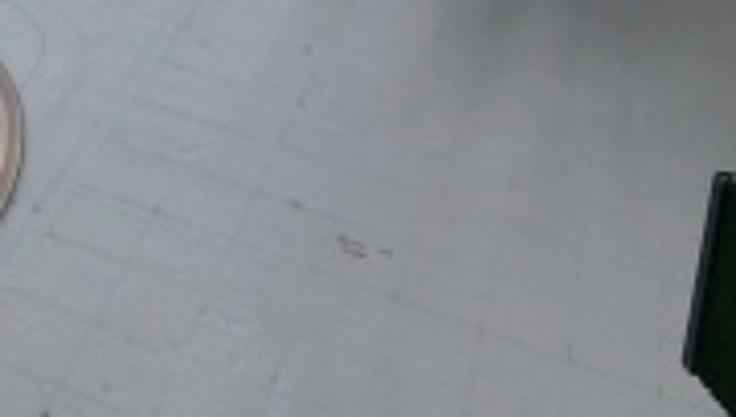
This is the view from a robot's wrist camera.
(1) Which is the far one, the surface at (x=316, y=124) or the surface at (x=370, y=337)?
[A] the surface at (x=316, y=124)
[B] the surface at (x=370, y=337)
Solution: A
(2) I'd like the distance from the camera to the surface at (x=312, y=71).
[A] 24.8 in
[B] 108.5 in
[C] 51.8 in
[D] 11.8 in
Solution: D
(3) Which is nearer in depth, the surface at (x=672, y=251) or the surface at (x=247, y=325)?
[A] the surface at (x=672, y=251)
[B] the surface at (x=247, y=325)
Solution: B
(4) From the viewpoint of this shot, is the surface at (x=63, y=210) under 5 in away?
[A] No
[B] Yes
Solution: A
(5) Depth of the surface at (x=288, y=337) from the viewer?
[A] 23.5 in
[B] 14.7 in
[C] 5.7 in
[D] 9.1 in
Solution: D
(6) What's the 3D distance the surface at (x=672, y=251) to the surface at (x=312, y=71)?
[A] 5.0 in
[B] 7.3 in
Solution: A
